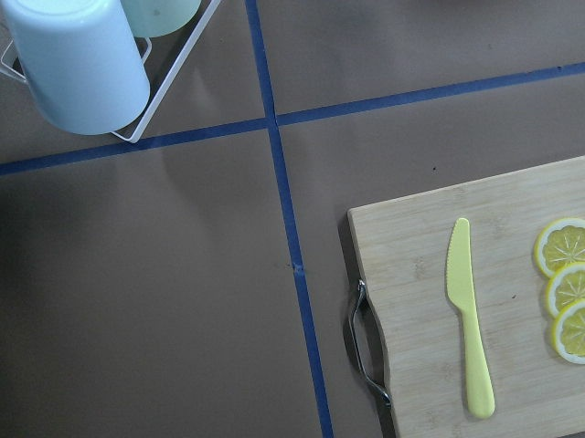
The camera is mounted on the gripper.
Estimate how far from the lens pixel (249, 247) is.
A. 379 mm
B. 1375 mm
C. 722 mm
A. 379 mm
how about pixel (495, 67), is it farther than 220 mm from the camera
A. Yes
B. No
A. Yes
depth from camera for pixel (185, 201)
A. 377 mm
B. 667 mm
A. 377 mm
